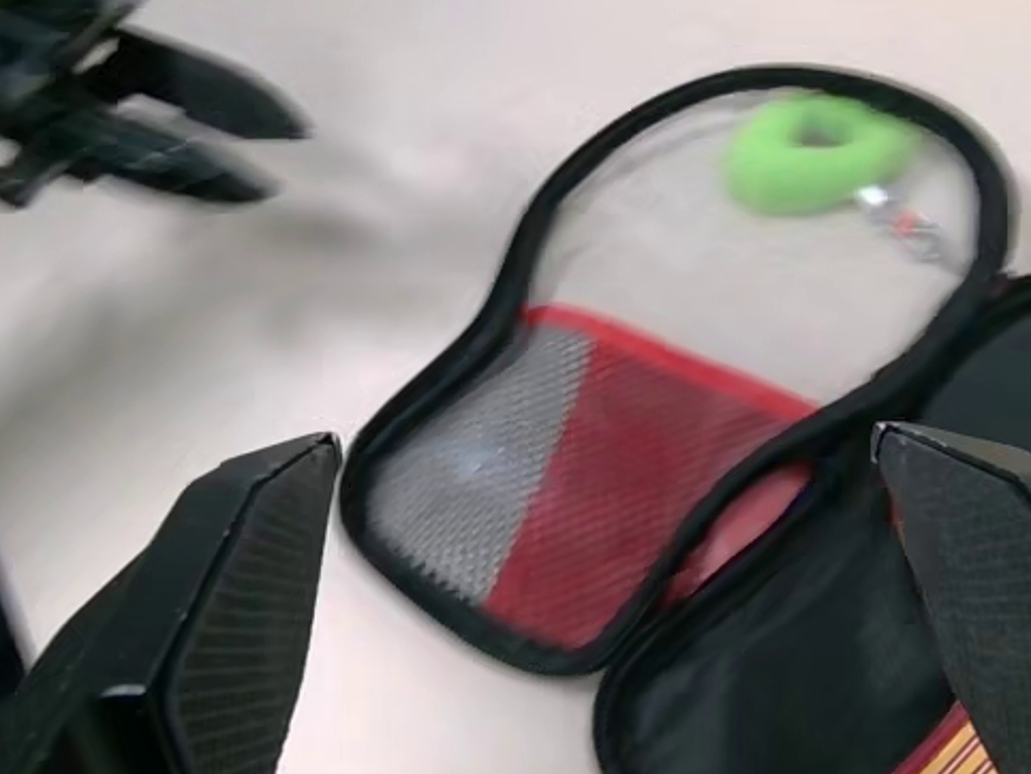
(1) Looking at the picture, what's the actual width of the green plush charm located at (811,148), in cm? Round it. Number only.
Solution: 7
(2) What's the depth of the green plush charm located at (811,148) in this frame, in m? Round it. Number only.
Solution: 0.34
